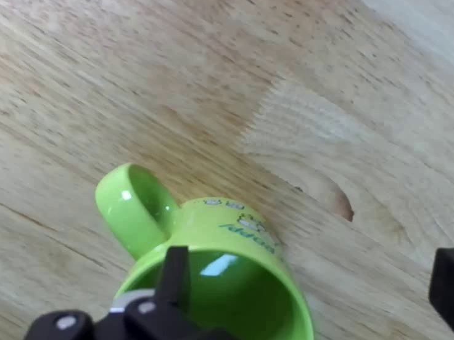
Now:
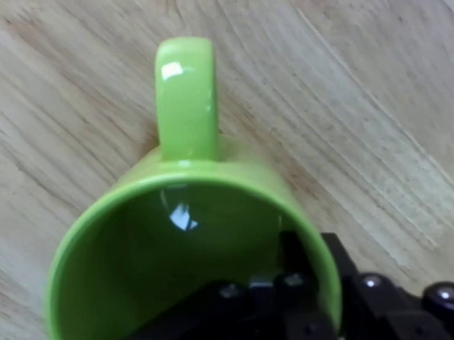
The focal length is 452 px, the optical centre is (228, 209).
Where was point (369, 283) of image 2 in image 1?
on the gripper
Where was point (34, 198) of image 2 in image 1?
out of view
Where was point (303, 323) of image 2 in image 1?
on the gripper
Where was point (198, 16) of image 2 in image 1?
[424, 239]
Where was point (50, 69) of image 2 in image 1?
[314, 300]
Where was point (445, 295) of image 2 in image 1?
on the gripper
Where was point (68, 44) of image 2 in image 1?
[326, 279]
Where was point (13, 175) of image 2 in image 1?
out of view
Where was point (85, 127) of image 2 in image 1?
[344, 334]
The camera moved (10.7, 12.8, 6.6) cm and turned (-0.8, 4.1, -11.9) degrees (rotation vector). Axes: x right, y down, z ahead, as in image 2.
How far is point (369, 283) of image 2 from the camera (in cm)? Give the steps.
Same point in image 1: it moves with the camera, so can't triangulate
Estimated depth ≈ 12.7 cm
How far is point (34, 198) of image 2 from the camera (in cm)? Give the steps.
Same point in image 1: out of view, so can't triangulate
Estimated depth ≈ 23.6 cm
